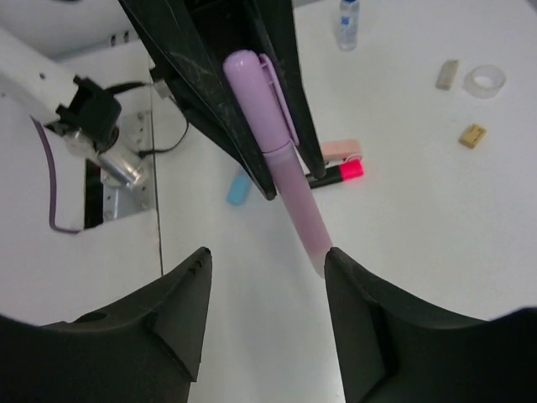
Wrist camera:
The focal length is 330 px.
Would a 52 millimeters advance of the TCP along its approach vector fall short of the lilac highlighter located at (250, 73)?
No

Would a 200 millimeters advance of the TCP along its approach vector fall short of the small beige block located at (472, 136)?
Yes

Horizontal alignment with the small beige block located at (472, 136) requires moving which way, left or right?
Right

